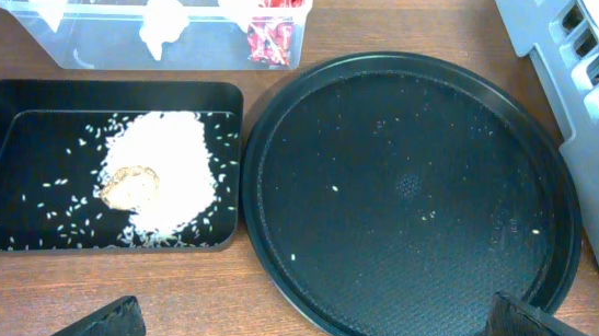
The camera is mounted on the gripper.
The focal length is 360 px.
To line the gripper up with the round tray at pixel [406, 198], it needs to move 0.097 m to the right.
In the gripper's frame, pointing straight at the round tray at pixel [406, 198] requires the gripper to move down.
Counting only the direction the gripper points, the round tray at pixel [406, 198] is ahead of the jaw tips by 0.277 m.
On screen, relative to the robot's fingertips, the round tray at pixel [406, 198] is higher.
